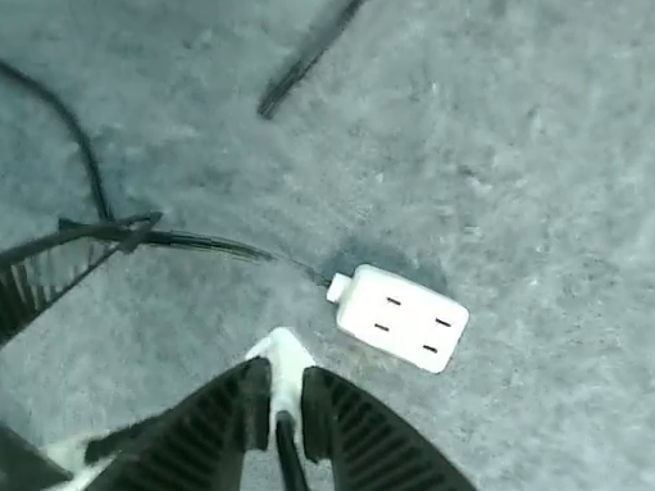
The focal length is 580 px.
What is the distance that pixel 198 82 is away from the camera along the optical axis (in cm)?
23.9

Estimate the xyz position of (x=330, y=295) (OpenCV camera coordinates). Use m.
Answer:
(0.001, 0.021, 0.236)

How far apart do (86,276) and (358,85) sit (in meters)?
0.141

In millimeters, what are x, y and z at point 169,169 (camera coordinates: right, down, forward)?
(-66, -32, 244)

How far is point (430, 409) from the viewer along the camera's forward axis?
253 millimetres

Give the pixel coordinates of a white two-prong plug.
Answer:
[278,350]

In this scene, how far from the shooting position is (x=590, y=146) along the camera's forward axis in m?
0.236

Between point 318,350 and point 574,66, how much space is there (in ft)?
0.514

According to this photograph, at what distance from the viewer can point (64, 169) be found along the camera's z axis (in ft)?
0.809

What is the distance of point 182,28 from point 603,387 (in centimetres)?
23.1

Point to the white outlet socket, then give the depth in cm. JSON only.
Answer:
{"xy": [399, 319], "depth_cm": 22.9}

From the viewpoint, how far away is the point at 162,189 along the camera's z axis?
24.6 cm

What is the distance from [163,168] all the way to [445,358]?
0.141 meters

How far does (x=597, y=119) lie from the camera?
23.4 centimetres

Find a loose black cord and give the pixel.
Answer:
(281,92)

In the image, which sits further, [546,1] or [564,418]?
[564,418]

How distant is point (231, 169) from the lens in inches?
9.58

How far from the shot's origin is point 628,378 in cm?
24.7
